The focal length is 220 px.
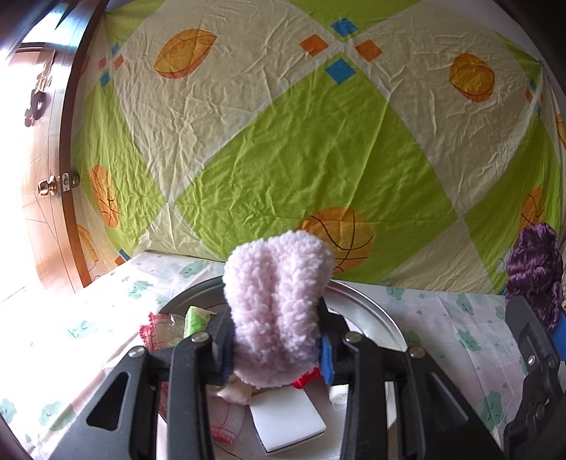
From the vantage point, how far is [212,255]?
17.20 inches

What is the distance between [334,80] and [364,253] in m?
0.30

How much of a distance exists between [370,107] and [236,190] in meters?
0.26

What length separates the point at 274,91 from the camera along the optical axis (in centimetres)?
28.3

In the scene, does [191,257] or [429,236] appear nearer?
[429,236]

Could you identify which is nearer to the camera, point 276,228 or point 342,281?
point 276,228

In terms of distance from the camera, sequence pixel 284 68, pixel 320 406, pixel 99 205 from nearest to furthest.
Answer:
pixel 320 406, pixel 284 68, pixel 99 205

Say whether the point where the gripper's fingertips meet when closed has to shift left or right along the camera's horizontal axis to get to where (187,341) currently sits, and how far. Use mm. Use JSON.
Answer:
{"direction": "left", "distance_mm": 34}

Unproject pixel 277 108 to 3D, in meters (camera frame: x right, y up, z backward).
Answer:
(0.002, 0.209, -0.292)

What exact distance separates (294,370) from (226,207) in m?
0.33

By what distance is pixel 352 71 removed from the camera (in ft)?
0.81

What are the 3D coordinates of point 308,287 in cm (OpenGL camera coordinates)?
(1.4, -2.0, -9.3)

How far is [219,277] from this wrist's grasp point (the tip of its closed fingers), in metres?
0.18

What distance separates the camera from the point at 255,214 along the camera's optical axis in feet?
1.21

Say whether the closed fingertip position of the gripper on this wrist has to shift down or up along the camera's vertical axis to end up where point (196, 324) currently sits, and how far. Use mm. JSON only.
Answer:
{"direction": "down", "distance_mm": 40}

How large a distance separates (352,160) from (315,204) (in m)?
0.09

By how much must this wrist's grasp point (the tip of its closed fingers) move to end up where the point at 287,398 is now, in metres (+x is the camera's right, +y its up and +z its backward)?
(0.010, -0.105, -0.026)

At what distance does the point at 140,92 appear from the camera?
311 mm

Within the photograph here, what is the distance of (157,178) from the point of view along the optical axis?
37.7cm

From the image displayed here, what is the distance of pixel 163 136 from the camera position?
34.1 centimetres

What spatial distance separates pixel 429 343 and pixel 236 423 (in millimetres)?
288

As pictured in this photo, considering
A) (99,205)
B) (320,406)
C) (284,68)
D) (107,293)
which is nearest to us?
(320,406)

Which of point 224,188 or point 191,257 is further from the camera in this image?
point 191,257

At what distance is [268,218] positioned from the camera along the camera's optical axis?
14.48 inches

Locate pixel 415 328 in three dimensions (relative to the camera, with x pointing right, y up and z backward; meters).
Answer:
(0.226, -0.141, -0.279)

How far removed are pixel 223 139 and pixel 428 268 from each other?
467 mm

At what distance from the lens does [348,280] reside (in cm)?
41.5
